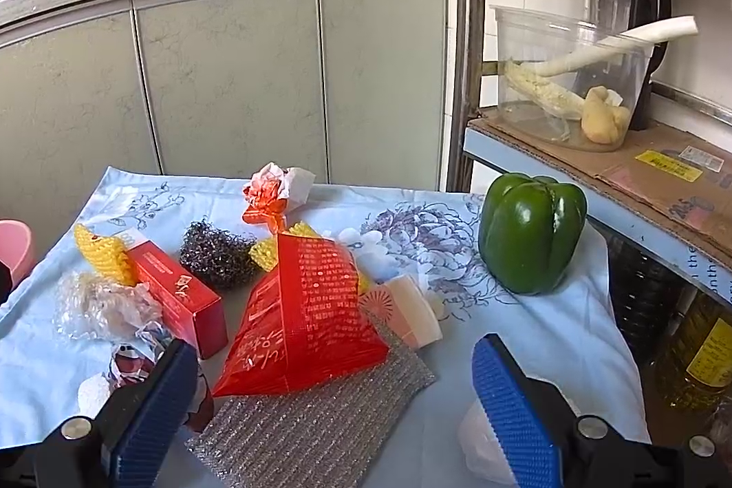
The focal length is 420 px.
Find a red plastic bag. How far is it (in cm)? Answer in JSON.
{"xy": [304, 334], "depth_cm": 19.2}
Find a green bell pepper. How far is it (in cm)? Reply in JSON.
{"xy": [533, 219], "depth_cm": 27.0}
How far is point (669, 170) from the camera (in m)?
0.399
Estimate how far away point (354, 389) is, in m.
0.217
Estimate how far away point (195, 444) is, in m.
0.200
